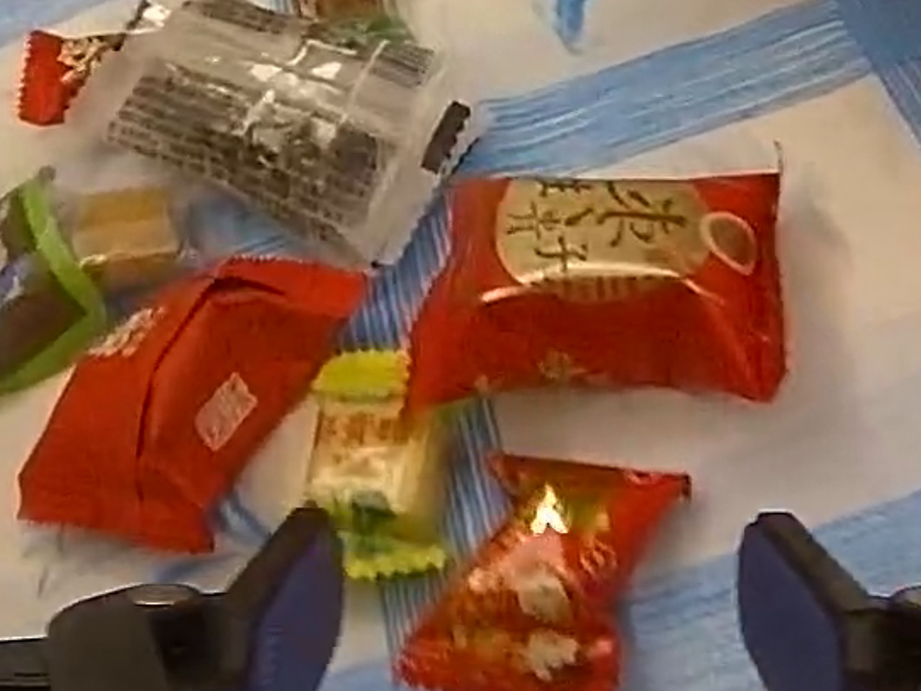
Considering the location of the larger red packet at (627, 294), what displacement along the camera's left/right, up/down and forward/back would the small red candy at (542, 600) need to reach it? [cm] Right by 1.4 centimeters, up by 4.4 centimeters, forward by 2.0 centimeters
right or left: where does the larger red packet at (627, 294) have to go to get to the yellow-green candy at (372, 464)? Left
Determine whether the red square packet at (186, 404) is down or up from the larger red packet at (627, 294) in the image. Down
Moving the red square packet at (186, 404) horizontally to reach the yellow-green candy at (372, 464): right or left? Right
